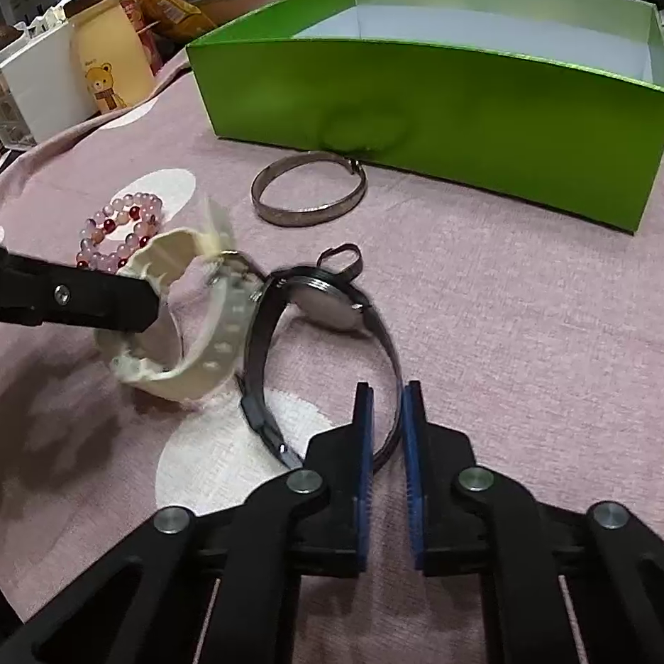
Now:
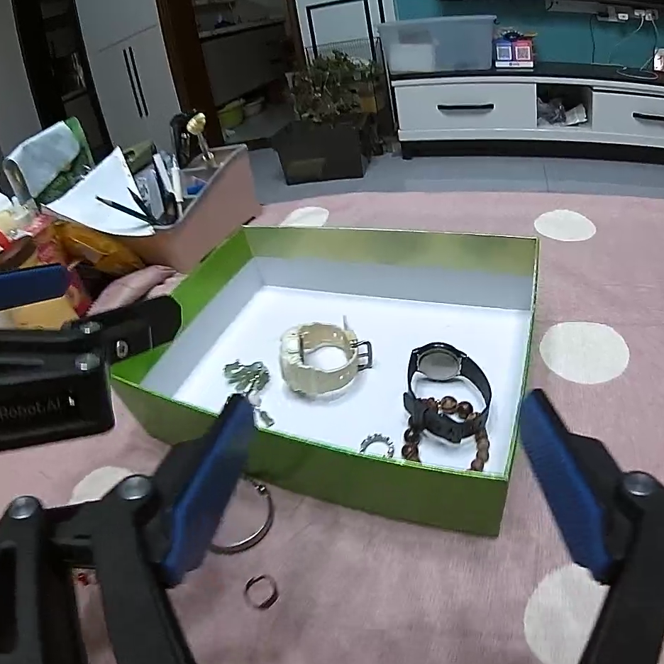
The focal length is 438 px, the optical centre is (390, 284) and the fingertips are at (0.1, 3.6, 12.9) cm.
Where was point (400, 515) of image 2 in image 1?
[524, 195]
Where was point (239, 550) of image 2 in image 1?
[317, 221]
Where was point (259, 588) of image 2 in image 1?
[339, 258]
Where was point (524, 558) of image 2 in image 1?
out of view
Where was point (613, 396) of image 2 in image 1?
out of view
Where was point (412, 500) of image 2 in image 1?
[555, 147]
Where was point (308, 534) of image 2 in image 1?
[410, 207]
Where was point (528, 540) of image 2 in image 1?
out of view
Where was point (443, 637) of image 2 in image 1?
[579, 328]
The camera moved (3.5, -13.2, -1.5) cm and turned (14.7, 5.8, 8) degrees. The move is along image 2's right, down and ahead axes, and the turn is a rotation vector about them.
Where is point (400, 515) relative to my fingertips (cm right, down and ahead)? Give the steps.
Same point in image 1: (524, 195)
Lens distortion: too large to triangulate
Estimated depth: about 22.4 cm
Right of the camera: about 0.6 cm
Down from the camera: about 13.2 cm
Offset = (right, down, depth) - fingertips = (0.6, 13.2, 22.4) - (0.1, 3.6, 12.9) = (0.5, 9.6, 9.5) cm
If I closed now, would that point be between the fingertips? no
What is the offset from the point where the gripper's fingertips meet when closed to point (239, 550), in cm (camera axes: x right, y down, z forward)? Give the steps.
Same point in image 1: (317, 221)
Lens distortion: too large to triangulate
Estimated depth: about 21.7 cm
Right of the camera: about -9.1 cm
Down from the camera: about 16.1 cm
Offset = (right, down, depth) - fingertips = (-9.1, 16.1, 21.7) - (0.1, 3.6, 12.9) = (-9.2, 12.5, 8.8) cm
If I closed now, would that point be between the fingertips? no
